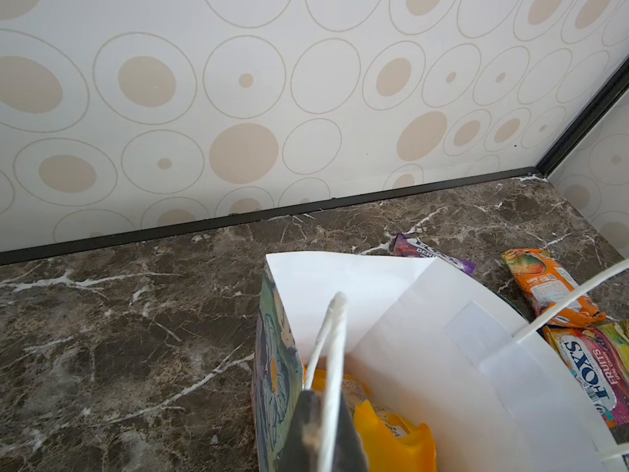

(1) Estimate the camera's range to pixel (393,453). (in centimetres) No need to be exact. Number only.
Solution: 27
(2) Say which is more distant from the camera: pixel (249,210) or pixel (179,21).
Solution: pixel (249,210)
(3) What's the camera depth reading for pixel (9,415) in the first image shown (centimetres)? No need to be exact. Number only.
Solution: 35
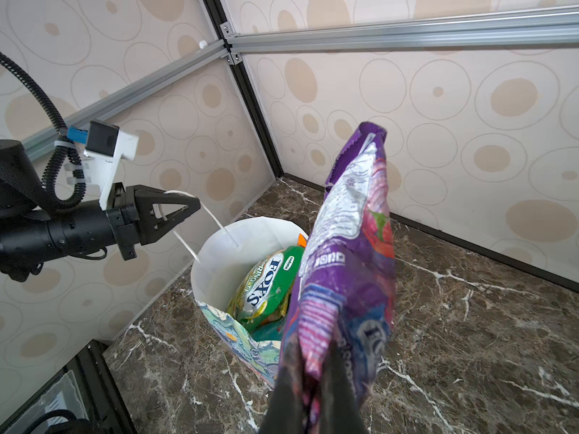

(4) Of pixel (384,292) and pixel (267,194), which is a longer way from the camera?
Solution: pixel (267,194)
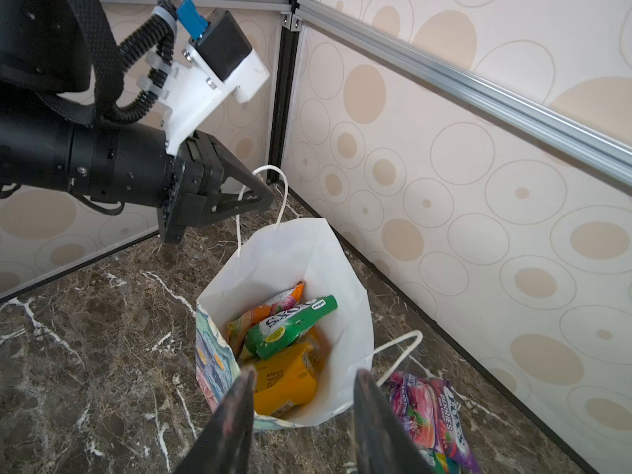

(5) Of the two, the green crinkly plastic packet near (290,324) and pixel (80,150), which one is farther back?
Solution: green crinkly plastic packet near (290,324)
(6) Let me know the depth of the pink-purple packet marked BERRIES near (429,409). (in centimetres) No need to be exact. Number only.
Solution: 46
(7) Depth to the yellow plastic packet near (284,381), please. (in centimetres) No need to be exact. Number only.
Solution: 35
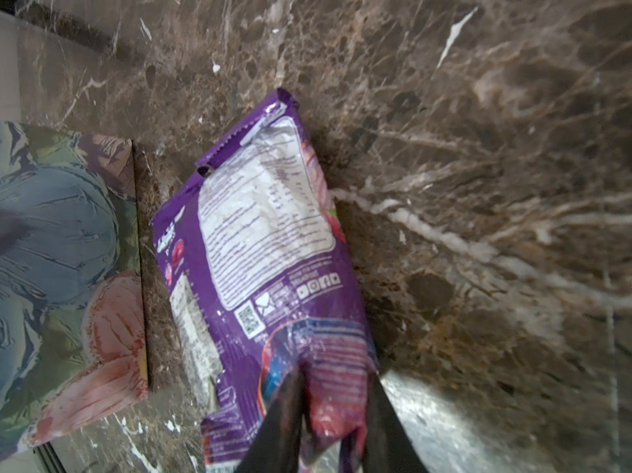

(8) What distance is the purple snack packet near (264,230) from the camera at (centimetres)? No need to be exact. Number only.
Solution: 10
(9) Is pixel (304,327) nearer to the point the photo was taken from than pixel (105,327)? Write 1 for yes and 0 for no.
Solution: 1
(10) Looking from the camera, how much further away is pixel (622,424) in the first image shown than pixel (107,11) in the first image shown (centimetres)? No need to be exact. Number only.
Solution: 15
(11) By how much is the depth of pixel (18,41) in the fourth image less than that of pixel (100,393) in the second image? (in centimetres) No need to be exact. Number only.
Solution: 13
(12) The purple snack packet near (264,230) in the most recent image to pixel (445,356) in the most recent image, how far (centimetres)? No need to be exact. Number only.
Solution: 8
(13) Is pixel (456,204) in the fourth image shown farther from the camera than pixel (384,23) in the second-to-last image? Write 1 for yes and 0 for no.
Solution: 0
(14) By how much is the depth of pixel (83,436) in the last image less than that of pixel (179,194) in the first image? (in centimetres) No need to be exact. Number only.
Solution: 13
